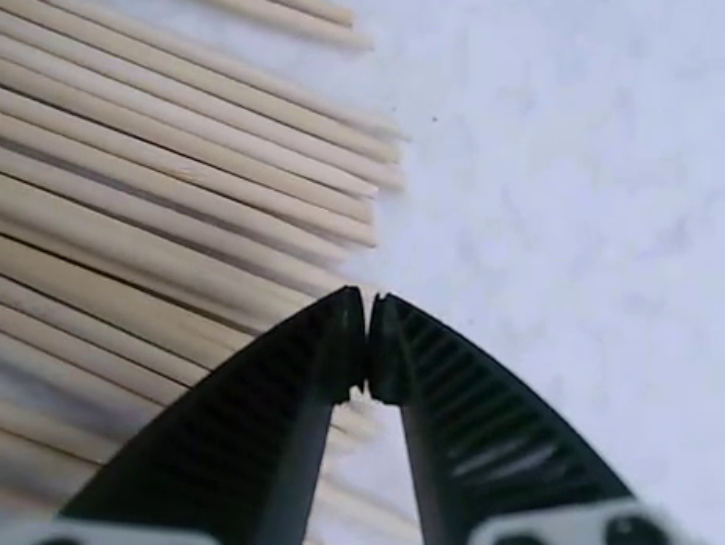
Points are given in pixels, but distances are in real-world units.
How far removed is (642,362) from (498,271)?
0.050 m

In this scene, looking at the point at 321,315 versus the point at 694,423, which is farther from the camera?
the point at 694,423

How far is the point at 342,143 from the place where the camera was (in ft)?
0.644

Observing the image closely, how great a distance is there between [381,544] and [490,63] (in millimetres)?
139

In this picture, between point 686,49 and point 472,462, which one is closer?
point 472,462

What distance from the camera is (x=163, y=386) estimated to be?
0.175 metres

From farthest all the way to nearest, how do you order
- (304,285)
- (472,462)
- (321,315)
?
(304,285)
(321,315)
(472,462)

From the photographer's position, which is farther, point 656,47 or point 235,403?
point 656,47

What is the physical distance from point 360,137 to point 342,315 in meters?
0.079

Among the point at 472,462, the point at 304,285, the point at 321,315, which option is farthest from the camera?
the point at 304,285

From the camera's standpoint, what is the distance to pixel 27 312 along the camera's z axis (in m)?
0.174

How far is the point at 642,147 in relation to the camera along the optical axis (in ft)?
0.708

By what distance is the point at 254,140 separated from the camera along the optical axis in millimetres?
192

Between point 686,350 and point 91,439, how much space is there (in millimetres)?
161

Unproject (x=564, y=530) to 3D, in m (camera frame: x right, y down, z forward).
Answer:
(0.023, 0.029, 0.080)

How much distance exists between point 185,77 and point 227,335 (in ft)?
0.232

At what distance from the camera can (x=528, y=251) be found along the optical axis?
20.0cm

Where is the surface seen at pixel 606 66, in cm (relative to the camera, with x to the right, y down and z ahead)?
(7.9, -6.6, 22.0)

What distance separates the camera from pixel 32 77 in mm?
185

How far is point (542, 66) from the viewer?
8.48 inches

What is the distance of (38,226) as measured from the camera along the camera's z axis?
17.7cm

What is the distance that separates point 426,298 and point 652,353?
0.228 feet

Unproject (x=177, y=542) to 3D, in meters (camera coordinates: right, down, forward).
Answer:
(-0.020, 0.029, 0.079)
